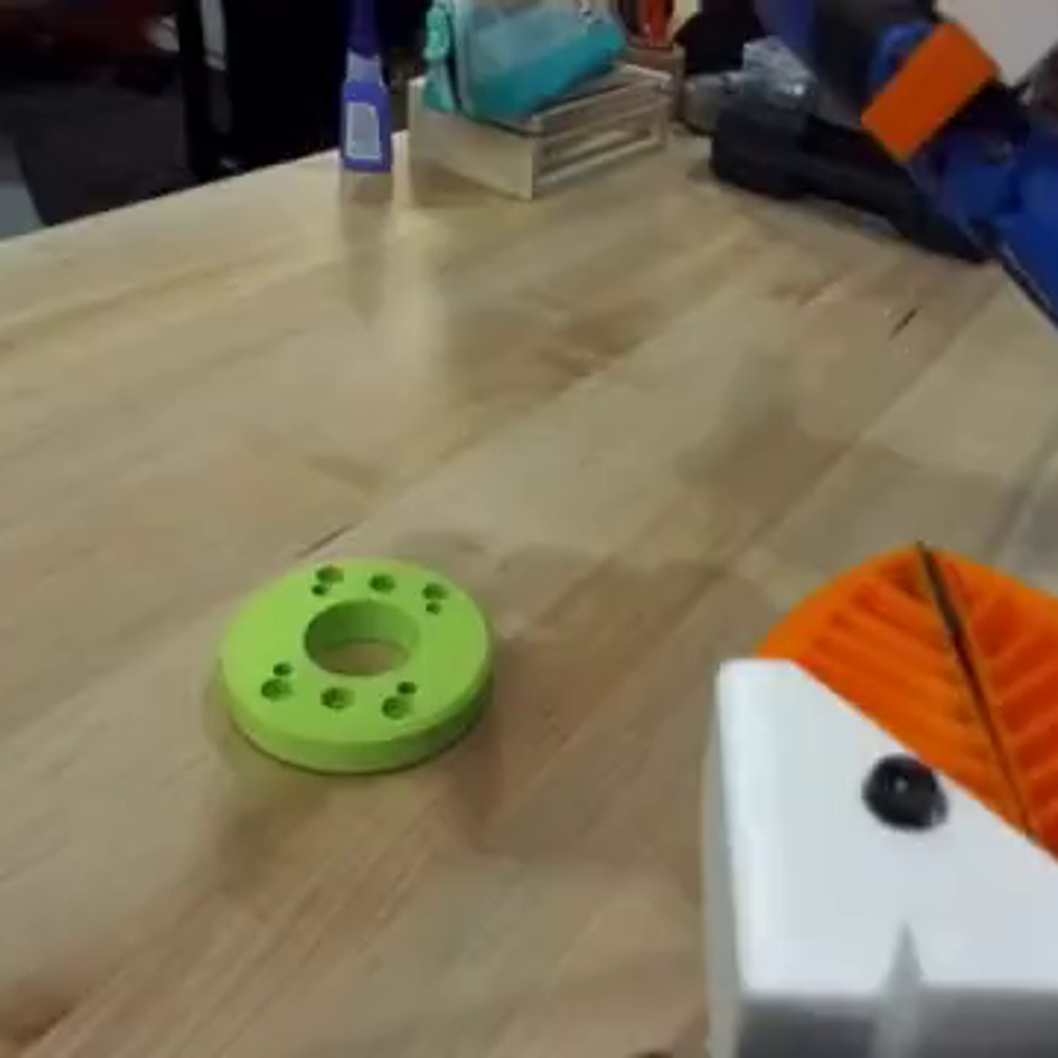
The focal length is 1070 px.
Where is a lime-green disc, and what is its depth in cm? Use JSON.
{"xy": [357, 648], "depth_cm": 38.3}
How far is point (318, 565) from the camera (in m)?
0.388
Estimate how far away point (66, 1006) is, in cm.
27.3
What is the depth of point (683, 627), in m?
0.423
